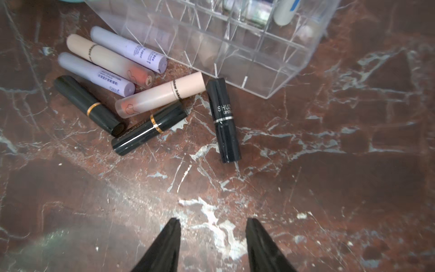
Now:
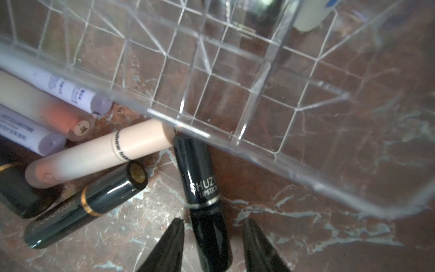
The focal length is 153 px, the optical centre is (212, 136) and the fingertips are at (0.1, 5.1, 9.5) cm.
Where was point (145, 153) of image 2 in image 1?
[189, 94]
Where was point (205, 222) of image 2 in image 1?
[225, 129]
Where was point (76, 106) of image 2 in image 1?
[147, 67]
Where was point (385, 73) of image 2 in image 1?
[330, 50]
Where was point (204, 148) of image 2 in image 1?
[225, 87]
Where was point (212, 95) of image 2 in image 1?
[227, 65]
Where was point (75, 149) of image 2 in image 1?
[147, 91]
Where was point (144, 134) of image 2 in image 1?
[191, 80]
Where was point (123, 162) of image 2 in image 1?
[176, 99]
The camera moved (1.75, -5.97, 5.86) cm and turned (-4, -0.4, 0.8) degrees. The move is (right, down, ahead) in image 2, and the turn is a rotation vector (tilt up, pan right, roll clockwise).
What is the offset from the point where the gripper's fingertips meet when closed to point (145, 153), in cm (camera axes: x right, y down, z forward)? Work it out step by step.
In image 1: (189, 94)
Lens distortion: small
Without the rotation = (189, 94) rotated by (4, 0.4, -0.8) degrees = (189, 83)
Shift in y = 83 - 153 = -70 px
Pixels from centre = 83 - 136 = -53 px
Depth = (focal length * move down - pixels from centre * move ahead) / shift = (153 * (-5.97) - (-53) * 5.86) / (-70) = (-913.41 - (-310.58)) / (-70) = -602.83 / (-70) = 8.6 cm
Right of the camera = (x - centre x) * depth / focal length = (145 - 212) * 8.6 / 153 = -3.8 cm
Down from the camera = (y - centre y) * depth / focal length = (153 - 136) * 8.6 / 153 = 1.0 cm
Offset = (right, down, depth) - fingertips = (-3.8, 1.0, 8.6) - (0.1, 5.1, 9.5) = (-3.9, -4.1, -0.9) cm
Would the fingertips close on that exact spot? no
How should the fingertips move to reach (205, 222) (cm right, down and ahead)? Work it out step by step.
In image 1: (225, 129)
Lens distortion: small
Without the rotation = (225, 129) rotated by (4, 0.4, -0.8) degrees = (226, 118)
Shift in y = 118 - 222 = -104 px
Pixels from centre = 118 - 136 = -18 px
Depth = (focal length * move down - pixels from centre * move ahead) / shift = (153 * (-5.97) - (-18) * 5.86) / (-104) = (-913.41 - (-105.48)) / (-104) = -807.93 / (-104) = 7.8 cm
Right of the camera ~ -0.4 cm
Down from the camera ~ 4.0 cm
Offset = (right, down, depth) - fingertips = (-0.4, 4.0, 7.8) - (0.1, 5.1, 9.5) = (-0.5, -1.1, -1.7) cm
Would the fingertips close on that exact spot? maybe
